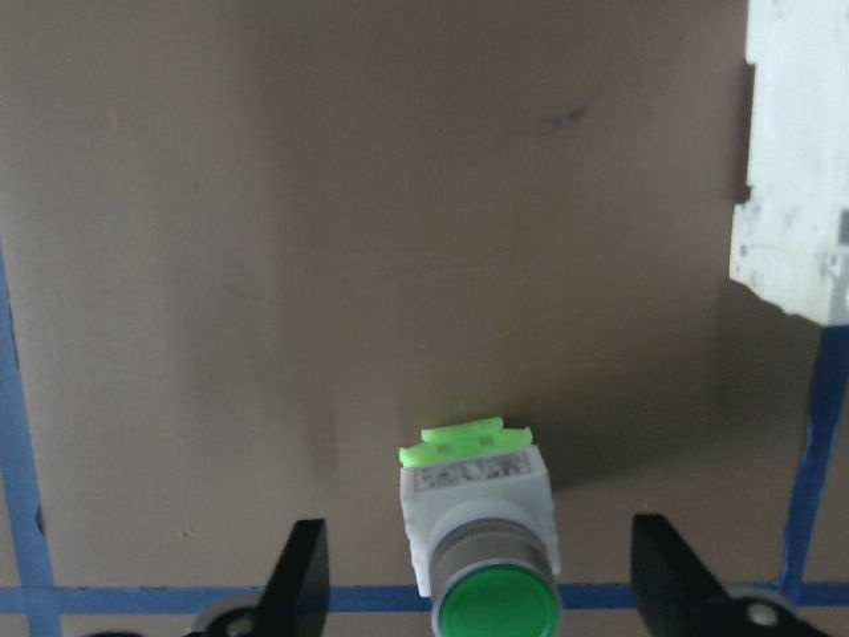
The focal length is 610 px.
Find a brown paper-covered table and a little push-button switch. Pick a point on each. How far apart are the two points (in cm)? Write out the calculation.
Brown paper-covered table: pixel (333, 239), depth: about 16.7 cm
Little push-button switch: pixel (478, 519), depth: about 13.9 cm
Offset across the image: about 7.7 cm
Depth offset = 16.7 - 13.9 = 2.8 cm
Straight-line distance = sqrt(offset across the image^2 + depth offset^2) = sqrt(7.7^2 + 2.8^2) = 8.2 cm
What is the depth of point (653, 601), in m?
0.109
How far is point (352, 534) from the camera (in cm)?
19.1
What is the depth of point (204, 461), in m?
0.183
